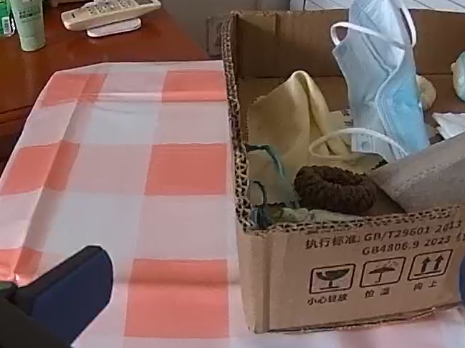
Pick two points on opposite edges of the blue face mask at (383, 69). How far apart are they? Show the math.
Actual span ≈ 5.0 cm
Opposite edges: (344, 75), (414, 66)
Span in pixels = √((414 − 344)² + (75 − 66)²) = 71 px
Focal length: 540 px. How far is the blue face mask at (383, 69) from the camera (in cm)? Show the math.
Distance from the camera = focal length × actual span ÷ span in pixels = 540 × 5.0 ÷ 71 = 38.0 cm
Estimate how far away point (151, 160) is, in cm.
37.4
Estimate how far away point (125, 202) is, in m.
0.336
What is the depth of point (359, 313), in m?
0.257
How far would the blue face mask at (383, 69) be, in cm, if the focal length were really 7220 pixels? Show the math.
Distance from the camera = focal length × actual span ÷ span in pixels = 7220 × 5.0 ÷ 71 = 508.5 cm
